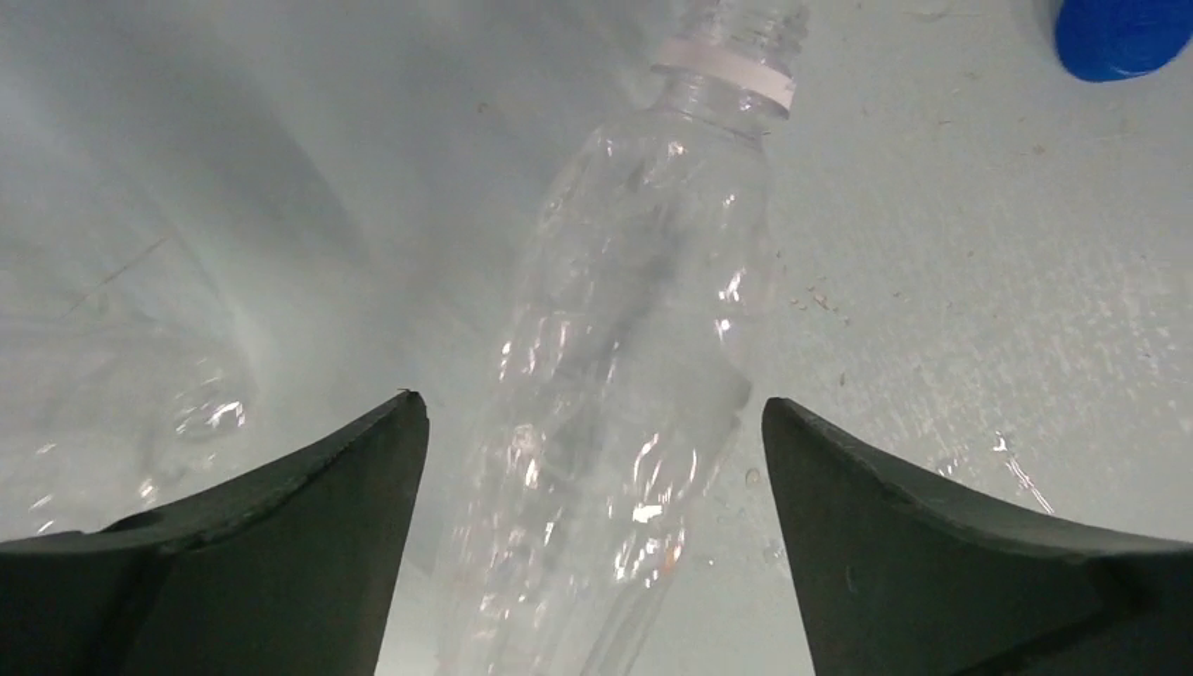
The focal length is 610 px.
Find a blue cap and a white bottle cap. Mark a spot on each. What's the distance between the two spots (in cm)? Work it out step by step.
Blue cap: at (1120, 35), depth ~ 15.5 cm
White bottle cap: at (690, 55), depth ~ 16.0 cm
Difference across the image ~ 11.1 cm
Depth difference = 16.0 - 15.5 = 0.5 cm
Distance = sqrt(difference across the image**2 + depth difference**2) = sqrt(11.1**2 + 0.5**2) = 11.1 cm
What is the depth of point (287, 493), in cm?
8.8
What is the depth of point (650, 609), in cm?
22.7
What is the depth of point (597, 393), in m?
0.19
